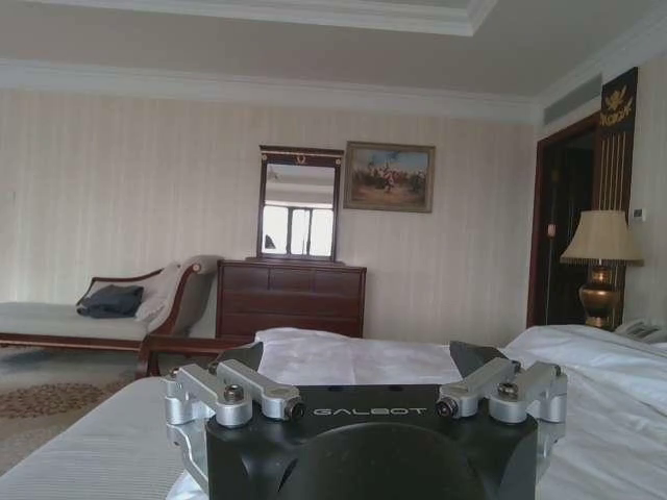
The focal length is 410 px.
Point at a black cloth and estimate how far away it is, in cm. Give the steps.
Location: (115, 301)
Opposite edges: (81, 301), (141, 301)
Size in the image = 141 - 81 = 60 px
Physical size ≈ 42.4 cm
Distance = focal length · physical size / size in the image = 410 · 42.4 / 60 = 289.7 cm
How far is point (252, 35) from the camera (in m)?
2.88
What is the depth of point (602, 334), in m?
1.56
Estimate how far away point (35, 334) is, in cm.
284.3
